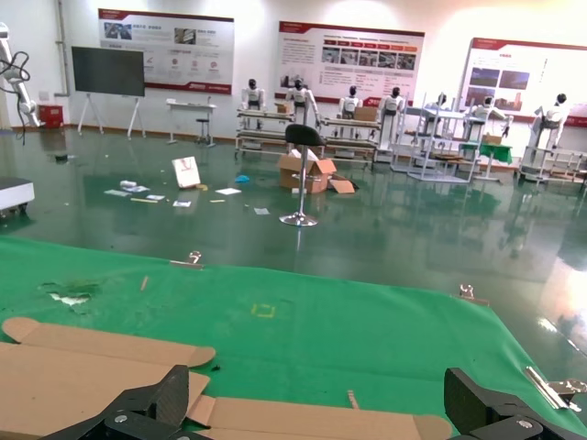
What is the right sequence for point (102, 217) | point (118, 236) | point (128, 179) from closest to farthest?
point (118, 236) → point (102, 217) → point (128, 179)

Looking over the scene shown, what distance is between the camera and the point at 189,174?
12.853ft

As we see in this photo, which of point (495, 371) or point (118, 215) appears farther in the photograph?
point (118, 215)

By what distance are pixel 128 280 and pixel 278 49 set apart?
4.609m

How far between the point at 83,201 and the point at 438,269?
9.693 feet

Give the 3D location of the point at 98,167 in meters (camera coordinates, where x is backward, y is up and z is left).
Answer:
(-4.010, 0.619, 2.212)

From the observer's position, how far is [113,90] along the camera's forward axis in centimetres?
491.7

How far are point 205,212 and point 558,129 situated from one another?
4.137 metres

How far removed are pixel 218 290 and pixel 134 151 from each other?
14.742 ft

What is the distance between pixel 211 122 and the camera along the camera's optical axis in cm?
503.3

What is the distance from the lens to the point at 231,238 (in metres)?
2.608

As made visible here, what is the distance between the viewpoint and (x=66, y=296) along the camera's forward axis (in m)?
0.623

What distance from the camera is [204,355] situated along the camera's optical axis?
504mm

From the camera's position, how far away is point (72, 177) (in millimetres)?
3689

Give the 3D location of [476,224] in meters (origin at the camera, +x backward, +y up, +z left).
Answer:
(-3.167, -0.016, -1.603)

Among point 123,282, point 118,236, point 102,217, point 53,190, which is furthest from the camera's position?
point 53,190

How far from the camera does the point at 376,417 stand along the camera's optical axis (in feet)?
1.391

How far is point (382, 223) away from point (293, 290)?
2.494m

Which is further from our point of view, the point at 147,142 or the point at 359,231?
the point at 147,142

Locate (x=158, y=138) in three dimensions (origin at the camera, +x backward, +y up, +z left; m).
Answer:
(-5.235, 1.220, 2.006)

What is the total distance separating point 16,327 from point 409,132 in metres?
4.654

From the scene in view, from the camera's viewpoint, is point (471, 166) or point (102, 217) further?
point (471, 166)

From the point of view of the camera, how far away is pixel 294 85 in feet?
15.601
